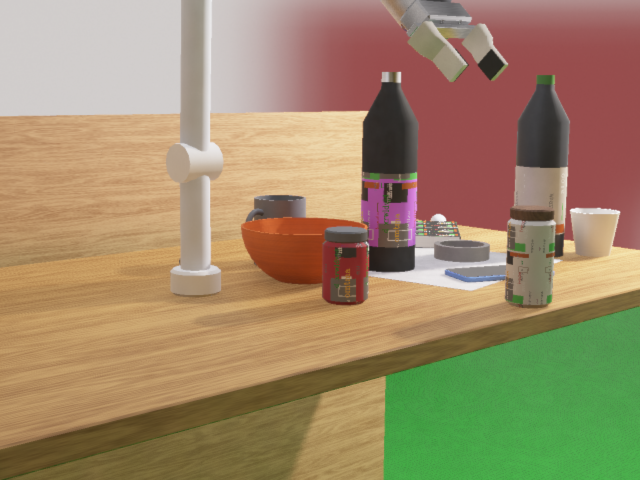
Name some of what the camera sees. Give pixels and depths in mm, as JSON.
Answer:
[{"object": "jar", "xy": [530, 256], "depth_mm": 1310}, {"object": "bottle", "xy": [543, 155], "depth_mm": 1690}]

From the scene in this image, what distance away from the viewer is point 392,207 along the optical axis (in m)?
1.552

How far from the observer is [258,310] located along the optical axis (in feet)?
4.253

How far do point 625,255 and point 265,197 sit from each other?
0.643 m

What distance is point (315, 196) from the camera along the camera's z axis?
6.945 ft

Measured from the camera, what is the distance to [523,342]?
4.399 metres

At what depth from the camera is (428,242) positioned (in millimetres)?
1810

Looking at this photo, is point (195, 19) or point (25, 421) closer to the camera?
point (25, 421)

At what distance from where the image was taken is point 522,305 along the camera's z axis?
1.324 metres

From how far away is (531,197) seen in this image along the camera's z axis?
1707 mm

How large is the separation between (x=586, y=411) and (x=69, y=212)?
230.0cm

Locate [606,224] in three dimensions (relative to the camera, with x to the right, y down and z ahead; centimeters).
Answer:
(49.4, -2.7, 172.1)

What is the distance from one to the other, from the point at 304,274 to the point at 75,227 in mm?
505

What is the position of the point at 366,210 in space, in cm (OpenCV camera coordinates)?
(7.3, -4.6, 157.2)

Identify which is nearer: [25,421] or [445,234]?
[25,421]

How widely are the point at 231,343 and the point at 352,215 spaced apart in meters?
1.097

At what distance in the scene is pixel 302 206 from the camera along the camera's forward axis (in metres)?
1.606

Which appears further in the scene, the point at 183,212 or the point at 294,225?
the point at 294,225
